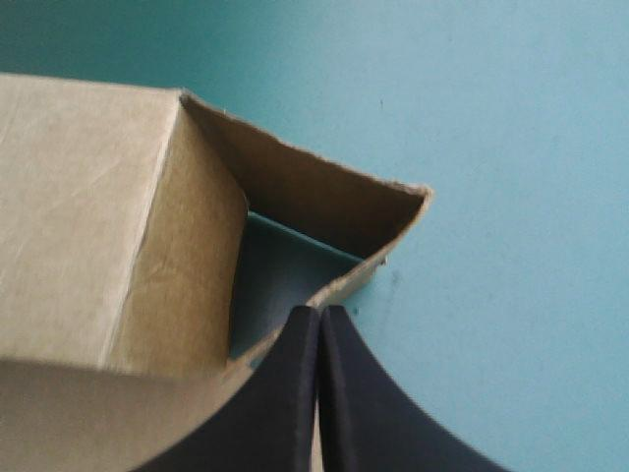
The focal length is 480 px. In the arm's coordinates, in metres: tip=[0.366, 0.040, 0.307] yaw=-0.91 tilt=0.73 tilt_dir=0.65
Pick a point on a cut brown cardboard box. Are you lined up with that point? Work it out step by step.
Cut brown cardboard box: at (130, 184)
Where the gripper would land if it went straight down: (307, 379)
Offset right in the picture ≈ -0.066 m
Offset up in the picture ≈ 0.055 m
Picture right, in the arm's axes = (cos(yaw), sin(yaw)) = (cos(-0.91), sin(-0.91)) = (0.614, -0.790)
Picture up, in the arm's axes = (-sin(yaw), cos(yaw)) = (0.790, 0.614)
Move = offset right * picture right + offset up * picture up = -0.066 * (0.614, -0.790) + 0.055 * (0.790, 0.614) = (0.003, 0.086) m
Target = tip + move = (0.366, 0.040) + (0.003, 0.086) = (0.369, 0.126) m
Length of the move = sqrt(0.003^2 + 0.086^2) = 0.086 m
Lined up (within 0.02 m)? 0.086 >= 0.02, so no
